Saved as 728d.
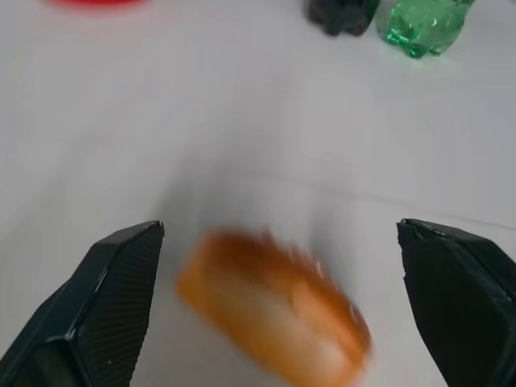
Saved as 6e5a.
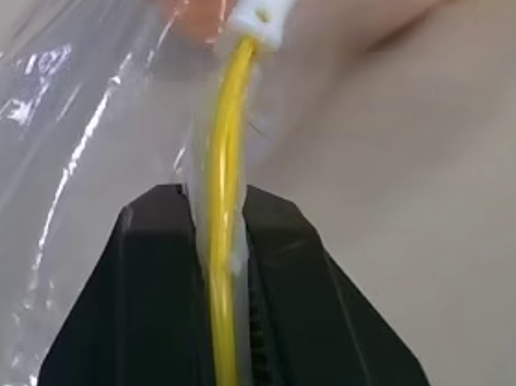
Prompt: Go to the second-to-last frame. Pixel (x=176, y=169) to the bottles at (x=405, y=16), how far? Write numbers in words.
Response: Twenty-five centimetres.

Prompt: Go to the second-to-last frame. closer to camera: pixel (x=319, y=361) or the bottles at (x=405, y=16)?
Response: Pixel (x=319, y=361).

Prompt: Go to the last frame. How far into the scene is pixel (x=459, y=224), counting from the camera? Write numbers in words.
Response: Fourteen centimetres.

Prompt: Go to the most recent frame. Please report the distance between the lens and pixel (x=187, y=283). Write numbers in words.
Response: Seven centimetres.

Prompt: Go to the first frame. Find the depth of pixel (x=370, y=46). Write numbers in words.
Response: Thirty-two centimetres.

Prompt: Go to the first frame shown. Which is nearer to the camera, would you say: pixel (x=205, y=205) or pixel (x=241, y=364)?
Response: Pixel (x=241, y=364).

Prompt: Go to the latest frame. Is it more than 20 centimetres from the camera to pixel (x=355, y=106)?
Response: No.

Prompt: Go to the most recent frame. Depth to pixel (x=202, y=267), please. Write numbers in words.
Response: Seven centimetres.

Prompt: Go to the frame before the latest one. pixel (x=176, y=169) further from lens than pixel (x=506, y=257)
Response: Yes.

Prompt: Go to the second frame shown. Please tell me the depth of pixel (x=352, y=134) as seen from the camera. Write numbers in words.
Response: Sixteen centimetres.

